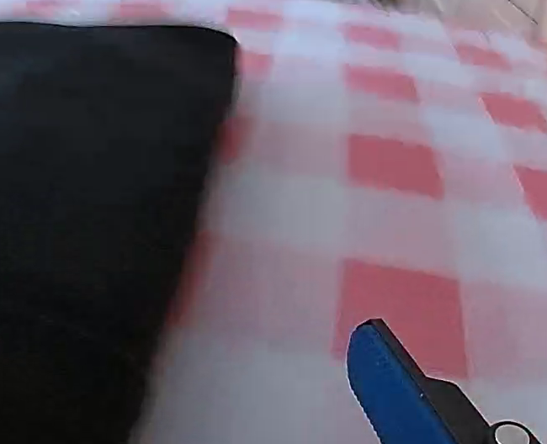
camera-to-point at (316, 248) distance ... 23.9 centimetres
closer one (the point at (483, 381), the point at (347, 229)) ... The point at (483, 381)
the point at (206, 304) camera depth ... 20.6 centimetres
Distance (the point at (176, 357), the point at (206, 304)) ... 2.8 centimetres
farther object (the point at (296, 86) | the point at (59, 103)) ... The point at (296, 86)
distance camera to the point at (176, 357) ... 18.5 centimetres
